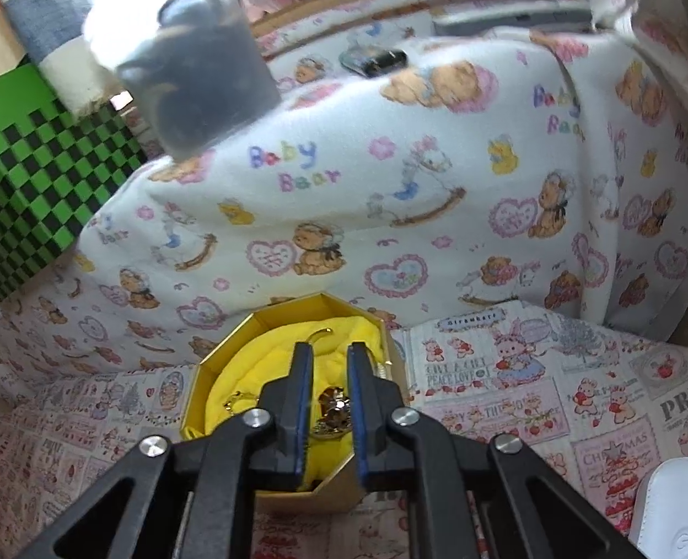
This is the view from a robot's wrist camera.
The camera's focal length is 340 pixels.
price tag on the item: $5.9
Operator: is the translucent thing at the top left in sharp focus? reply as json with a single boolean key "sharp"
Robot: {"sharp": false}
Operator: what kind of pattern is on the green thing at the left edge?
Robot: it has a checkered pattern of green and black squares.
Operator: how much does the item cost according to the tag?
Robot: $5.9
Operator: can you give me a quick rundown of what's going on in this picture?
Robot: a dark two-fingered gripper is reaching toward an open gold-coloured box lined with yellow cloth, with some shiny gold-toned items resting inside. the box sits on a surface covered in a busy printed design, and a white fabric with cartoon bears and hearts is draped behind it.
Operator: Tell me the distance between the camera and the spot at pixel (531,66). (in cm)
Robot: about 10.6 cm
